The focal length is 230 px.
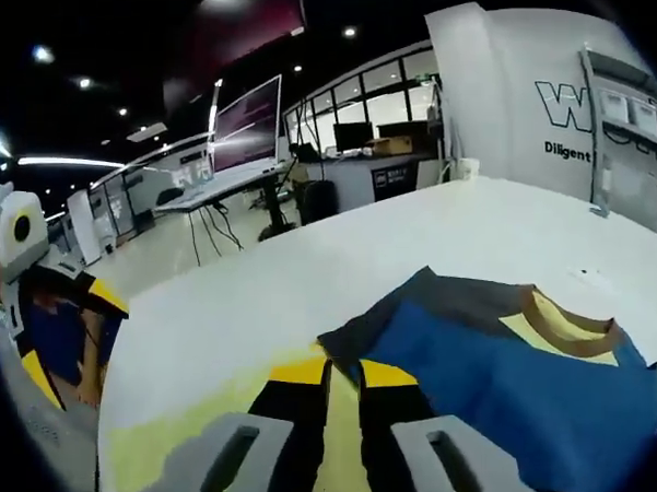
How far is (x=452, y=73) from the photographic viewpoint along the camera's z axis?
1.680 m

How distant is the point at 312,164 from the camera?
2729mm

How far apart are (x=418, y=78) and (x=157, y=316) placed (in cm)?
394.6

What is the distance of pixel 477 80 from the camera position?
1.515 m

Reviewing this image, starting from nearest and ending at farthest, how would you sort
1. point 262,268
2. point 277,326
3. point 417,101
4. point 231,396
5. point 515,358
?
point 515,358 → point 231,396 → point 277,326 → point 262,268 → point 417,101

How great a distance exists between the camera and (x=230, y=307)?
0.261 meters

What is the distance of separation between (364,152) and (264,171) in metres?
1.693

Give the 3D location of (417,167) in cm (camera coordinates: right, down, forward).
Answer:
(89.6, -80.5, 214.5)

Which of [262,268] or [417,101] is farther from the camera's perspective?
[417,101]

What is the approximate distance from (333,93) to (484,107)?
3575 millimetres

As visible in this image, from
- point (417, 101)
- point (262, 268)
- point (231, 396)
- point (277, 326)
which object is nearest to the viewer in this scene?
point (231, 396)

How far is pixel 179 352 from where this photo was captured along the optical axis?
0.634ft

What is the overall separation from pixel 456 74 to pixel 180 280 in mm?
2781

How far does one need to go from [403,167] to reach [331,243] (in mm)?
1996

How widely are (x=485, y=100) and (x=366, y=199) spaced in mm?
1688

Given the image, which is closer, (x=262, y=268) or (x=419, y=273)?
(x=419, y=273)

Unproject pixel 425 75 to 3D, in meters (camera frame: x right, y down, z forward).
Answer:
(1.417, -2.564, 2.533)

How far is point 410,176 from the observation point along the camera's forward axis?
2.158 meters

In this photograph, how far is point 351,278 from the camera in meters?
0.279

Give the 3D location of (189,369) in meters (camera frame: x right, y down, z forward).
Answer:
(-0.137, 0.118, 0.172)

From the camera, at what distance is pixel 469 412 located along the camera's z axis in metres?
0.096

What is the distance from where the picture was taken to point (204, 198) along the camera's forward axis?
0.388m
